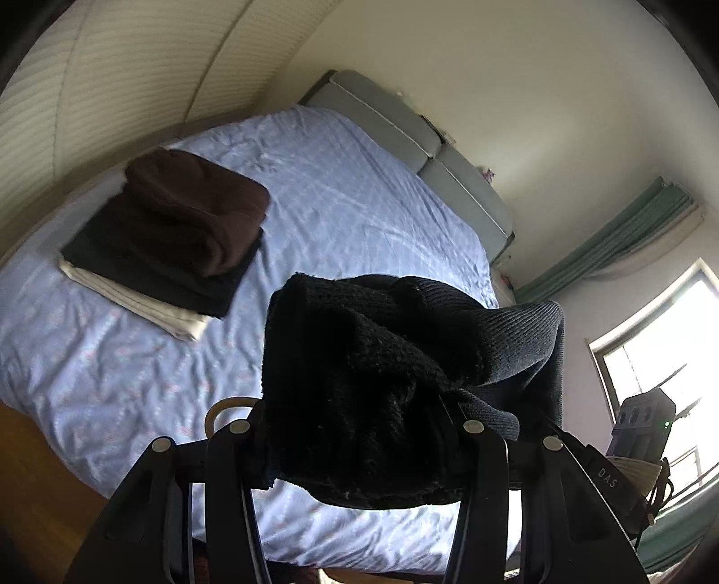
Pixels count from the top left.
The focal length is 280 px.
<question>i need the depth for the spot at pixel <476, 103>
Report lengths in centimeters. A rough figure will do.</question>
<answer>153 cm</answer>
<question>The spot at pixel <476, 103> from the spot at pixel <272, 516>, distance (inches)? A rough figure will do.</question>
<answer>97 in</answer>
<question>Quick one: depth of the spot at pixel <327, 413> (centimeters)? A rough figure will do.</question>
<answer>8 cm</answer>
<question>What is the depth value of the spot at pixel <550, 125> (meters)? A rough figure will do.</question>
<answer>1.45 m</answer>
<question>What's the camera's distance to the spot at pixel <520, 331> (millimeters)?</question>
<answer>101 mm</answer>
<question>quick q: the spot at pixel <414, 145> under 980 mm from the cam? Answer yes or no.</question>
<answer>no</answer>
